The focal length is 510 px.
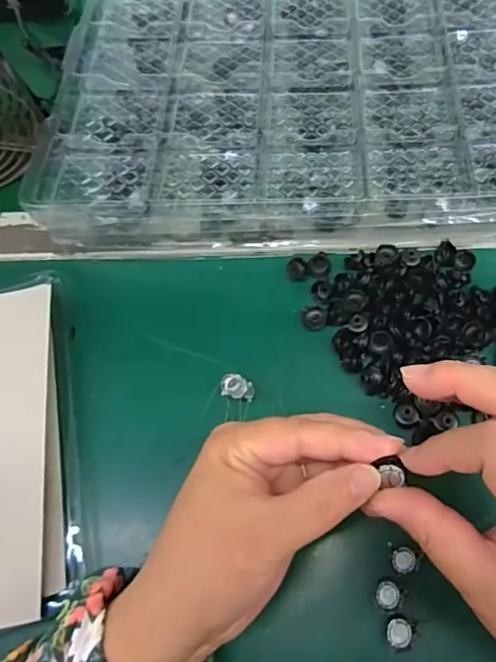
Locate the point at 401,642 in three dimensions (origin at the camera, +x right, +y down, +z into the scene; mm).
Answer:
(81, 155, 268)

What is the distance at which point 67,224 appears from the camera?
369mm

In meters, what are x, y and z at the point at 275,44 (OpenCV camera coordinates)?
(0.023, -0.236, 0.394)

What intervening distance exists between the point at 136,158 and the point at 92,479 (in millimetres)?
212

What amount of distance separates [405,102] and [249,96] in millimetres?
119

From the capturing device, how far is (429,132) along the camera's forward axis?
1.113 ft

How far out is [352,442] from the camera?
0.211 meters

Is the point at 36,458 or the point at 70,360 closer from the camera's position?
the point at 36,458

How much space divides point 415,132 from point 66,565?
1.132ft

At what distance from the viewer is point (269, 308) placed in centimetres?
35.0

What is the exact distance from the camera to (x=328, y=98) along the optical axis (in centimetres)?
36.6

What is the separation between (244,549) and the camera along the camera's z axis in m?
0.206

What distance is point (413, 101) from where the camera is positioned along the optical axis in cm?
35.2

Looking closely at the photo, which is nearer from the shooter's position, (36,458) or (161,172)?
(36,458)

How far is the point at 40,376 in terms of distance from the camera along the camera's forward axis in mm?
339

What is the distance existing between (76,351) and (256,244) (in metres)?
0.138

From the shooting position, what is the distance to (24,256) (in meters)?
0.411

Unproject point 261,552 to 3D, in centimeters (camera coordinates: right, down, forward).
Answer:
(0.8, 8.2, 20.6)

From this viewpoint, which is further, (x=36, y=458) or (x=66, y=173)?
(x=66, y=173)

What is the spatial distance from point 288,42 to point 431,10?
0.417ft

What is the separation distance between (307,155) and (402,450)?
0.737 feet
